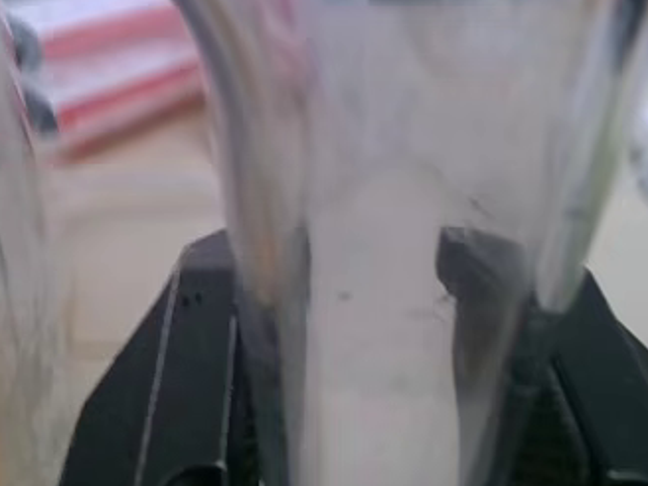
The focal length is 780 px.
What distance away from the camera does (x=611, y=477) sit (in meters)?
0.063

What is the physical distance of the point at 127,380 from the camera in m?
0.065

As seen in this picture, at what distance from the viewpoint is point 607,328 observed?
0.243ft

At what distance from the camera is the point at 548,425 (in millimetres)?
69

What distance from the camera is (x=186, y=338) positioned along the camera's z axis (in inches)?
2.71
